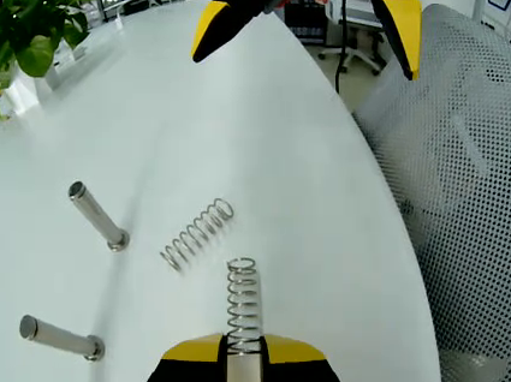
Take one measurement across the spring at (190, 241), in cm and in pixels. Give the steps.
True span ≈ 5.8 cm
Opposite edges: (168, 263), (228, 204)
Apparent span = sqrt((228 - 168)^2 + (263 - 204)^2) = 84 px
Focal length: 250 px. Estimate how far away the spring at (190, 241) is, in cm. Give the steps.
Depth = focal length * true span / apparent span = 250 * 5.8 / 84 = 17.3 cm
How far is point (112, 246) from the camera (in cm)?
16.3
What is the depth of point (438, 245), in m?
0.151
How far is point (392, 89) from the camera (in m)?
0.176
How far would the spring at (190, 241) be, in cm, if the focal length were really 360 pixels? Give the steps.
Depth = focal length * true span / apparent span = 360 * 5.8 / 84 = 24.9 cm
